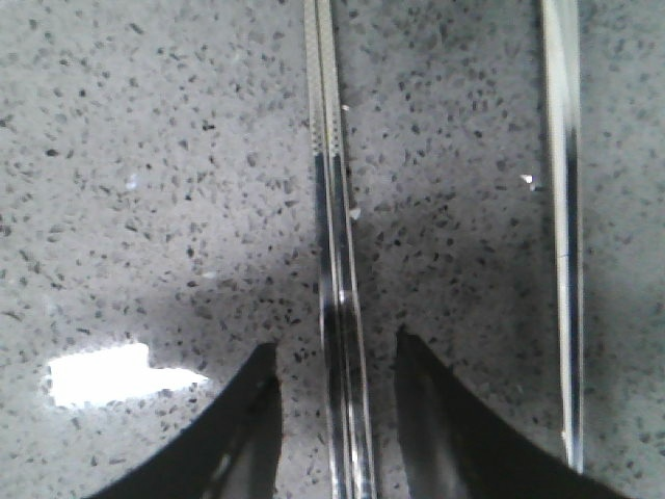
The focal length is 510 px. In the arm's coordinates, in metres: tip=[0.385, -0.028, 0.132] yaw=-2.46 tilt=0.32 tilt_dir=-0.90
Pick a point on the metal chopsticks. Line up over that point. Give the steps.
Metal chopsticks: at (330, 208)
Going straight down, the gripper lands at: (341, 354)
Gap right in the image ≈ -0.001 m
Gap up in the image ≈ 0.038 m
Image right, in the arm's axes = (cos(yaw), sin(yaw)) = (cos(-2.46), sin(-2.46)) = (-0.777, -0.630)
Image up, in the arm's axes = (-sin(yaw), cos(yaw)) = (0.630, -0.777)
Move = gap right × image right + gap up × image up = -0.001 × (-0.777, -0.630) + 0.038 × (0.630, -0.777) = (0.025, -0.029) m
Target = tip + move = (0.385, -0.028) + (0.025, -0.029) = (0.410, -0.057) m
Length of the move = √(0.025² + (-0.029)²) = 0.038 m
Lined up before the move (within 0.02 m)? 0.038 ≥ 0.02, so no
